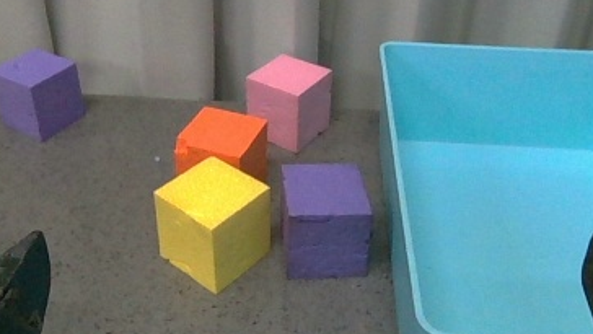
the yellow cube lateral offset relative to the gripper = Left: 3.3 centimetres
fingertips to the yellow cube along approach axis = 27.0 centimetres
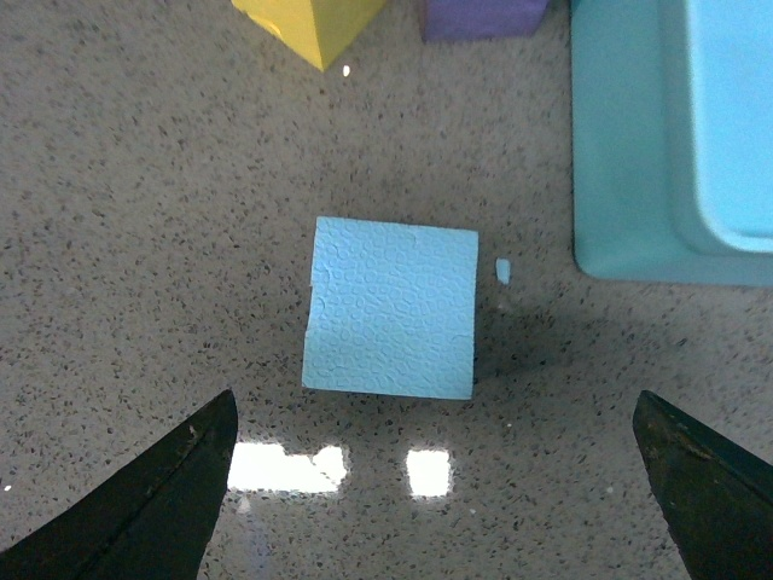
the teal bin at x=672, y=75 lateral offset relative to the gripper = Right: 7.5 centimetres
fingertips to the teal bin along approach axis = 7.7 centimetres
